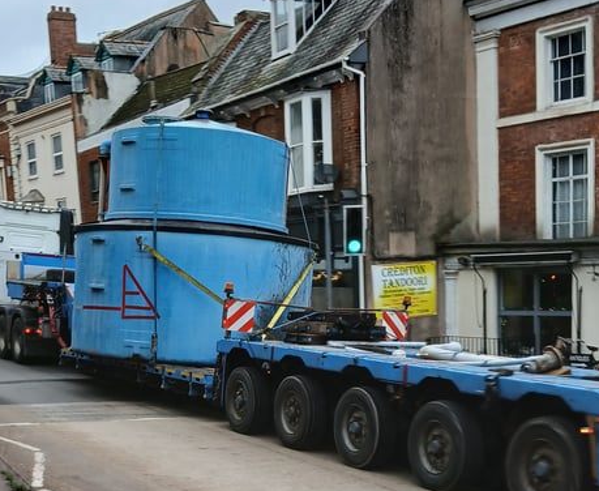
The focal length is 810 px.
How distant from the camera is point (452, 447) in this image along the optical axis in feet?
24.4

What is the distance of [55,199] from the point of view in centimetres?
3672

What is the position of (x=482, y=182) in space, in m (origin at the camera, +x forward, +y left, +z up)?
(20.80, -4.65, 1.61)

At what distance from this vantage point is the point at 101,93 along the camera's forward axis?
33820 millimetres

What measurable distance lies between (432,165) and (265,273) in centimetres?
957

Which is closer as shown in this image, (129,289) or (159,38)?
(129,289)

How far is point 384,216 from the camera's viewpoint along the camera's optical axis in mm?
19951

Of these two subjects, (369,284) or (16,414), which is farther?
(369,284)

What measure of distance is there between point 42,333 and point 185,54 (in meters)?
20.4

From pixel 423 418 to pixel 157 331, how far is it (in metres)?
5.12

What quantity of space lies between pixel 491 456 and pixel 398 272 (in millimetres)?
10644

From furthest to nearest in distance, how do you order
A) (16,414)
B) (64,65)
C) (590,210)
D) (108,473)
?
(64,65) > (590,210) > (16,414) > (108,473)

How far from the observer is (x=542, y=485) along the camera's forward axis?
6760 mm

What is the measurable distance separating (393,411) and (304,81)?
14400 millimetres

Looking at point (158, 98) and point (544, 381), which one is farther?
point (158, 98)

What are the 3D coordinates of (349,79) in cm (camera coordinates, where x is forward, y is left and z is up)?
(2014, -122, 412)

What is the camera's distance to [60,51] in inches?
1580

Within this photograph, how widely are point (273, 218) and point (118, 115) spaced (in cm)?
2216

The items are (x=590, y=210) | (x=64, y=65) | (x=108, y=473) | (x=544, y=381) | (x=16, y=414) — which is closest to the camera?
(x=544, y=381)

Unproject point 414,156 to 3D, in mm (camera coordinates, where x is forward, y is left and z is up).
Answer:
(20540, -2891, 2254)

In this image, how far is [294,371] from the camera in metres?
9.76

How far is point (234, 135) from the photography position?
12.4m

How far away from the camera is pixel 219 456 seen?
29.7ft
